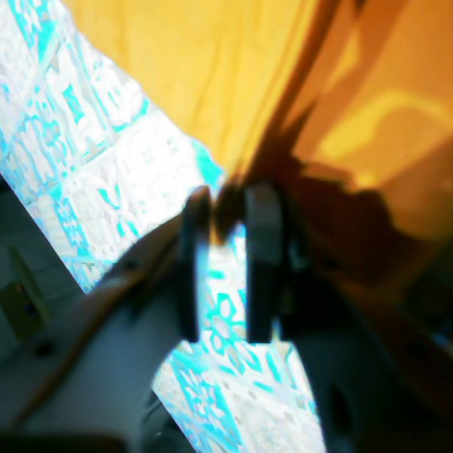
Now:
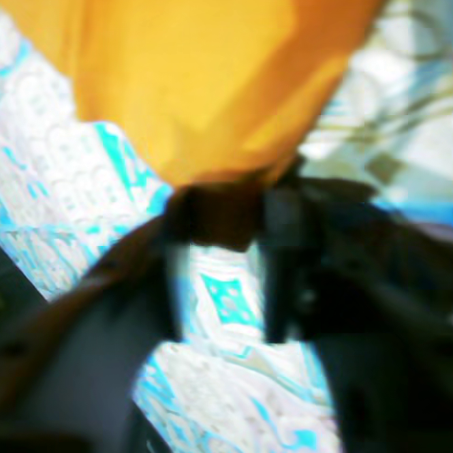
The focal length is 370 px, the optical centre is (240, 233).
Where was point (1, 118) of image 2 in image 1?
[104, 164]
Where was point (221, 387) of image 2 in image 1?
[300, 440]
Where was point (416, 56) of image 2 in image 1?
out of view
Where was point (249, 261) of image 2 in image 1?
hidden
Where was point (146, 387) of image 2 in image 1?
[207, 430]
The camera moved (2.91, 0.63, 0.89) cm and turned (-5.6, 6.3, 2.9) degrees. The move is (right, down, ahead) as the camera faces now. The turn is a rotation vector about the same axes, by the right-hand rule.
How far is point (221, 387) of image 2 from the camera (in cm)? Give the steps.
In image 1: (300, 440)
Lens distortion: small
Corrected for the turn = (300, 440) rotated by (5.6, -6.3, -2.9) degrees = (266, 391)
Parallax in x = 266 - 221 = 45 px
Pixels from centre = 266 - 240 = 26 px
Depth = (focal length * move right - pixels from centre * move ahead) / parallax = (370 * 2.91 - 26 * 0.89) / 45 = (1076.7 - 23.14) / 45 = 1053.56 / 45 = 23.4 cm
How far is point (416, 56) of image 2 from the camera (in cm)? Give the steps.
In image 1: out of view, so can't triangulate
Depth ~ 7.3 cm
